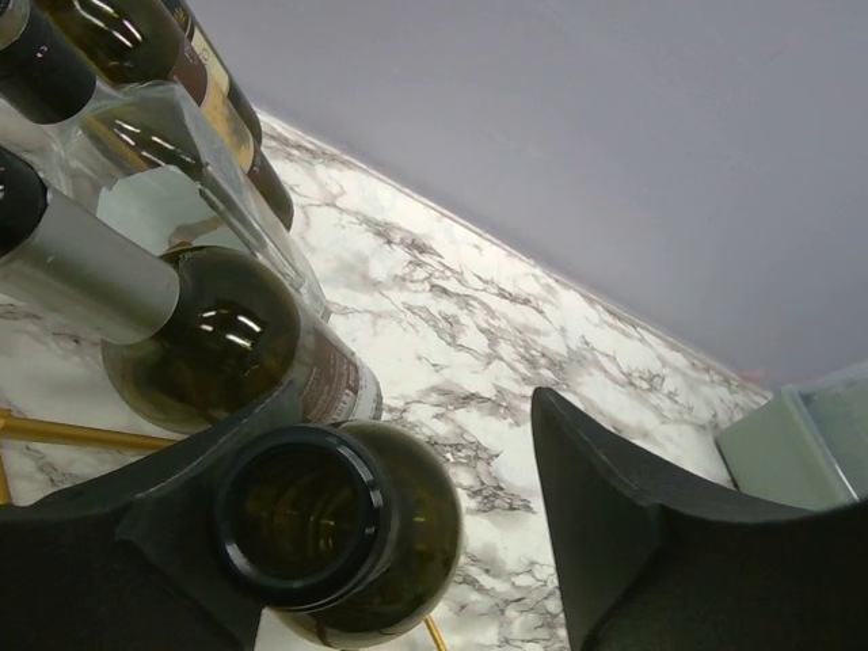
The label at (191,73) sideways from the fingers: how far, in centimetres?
Left by 12.3 centimetres
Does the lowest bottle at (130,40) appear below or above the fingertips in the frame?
Above
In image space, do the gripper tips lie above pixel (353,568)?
Yes
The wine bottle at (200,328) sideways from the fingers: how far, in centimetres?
Left by 6.9 centimetres
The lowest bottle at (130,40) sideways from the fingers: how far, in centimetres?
Left by 13.6 centimetres
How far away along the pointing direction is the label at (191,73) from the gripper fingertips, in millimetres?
202 millimetres
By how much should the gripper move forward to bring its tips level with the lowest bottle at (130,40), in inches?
7.1 inches
